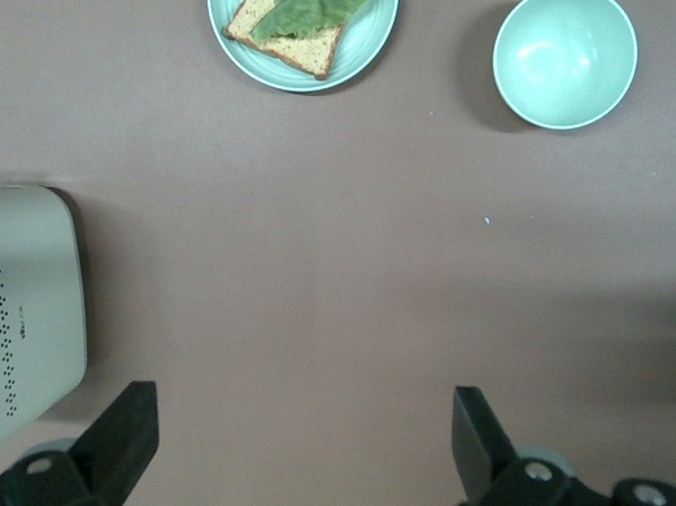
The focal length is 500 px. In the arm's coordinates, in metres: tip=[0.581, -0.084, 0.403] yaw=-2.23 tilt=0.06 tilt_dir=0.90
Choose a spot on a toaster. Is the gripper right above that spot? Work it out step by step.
Toaster: pixel (0, 277)
Where the gripper would land: (352, 246)
Gap right in the image ≈ -0.311 m
Gap up in the image ≈ -0.004 m
Image right, in the arm's axes = (cos(yaw), sin(yaw)) = (cos(-2.23), sin(-2.23)) = (-0.612, -0.790)
Image up, in the arm's axes = (-sin(yaw), cos(yaw)) = (0.790, -0.612)
Move = gap right × image right + gap up × image up = -0.311 × (-0.612, -0.790) + (-0.004) × (0.790, -0.612) = (0.187, 0.248) m
Target = tip + move = (0.581, -0.084) + (0.187, 0.248) = (0.768, 0.164) m
Distance to move = √(0.187² + 0.248²) = 0.311 m
Lined up (within 0.02 m)? 0.311 ≥ 0.02, so no
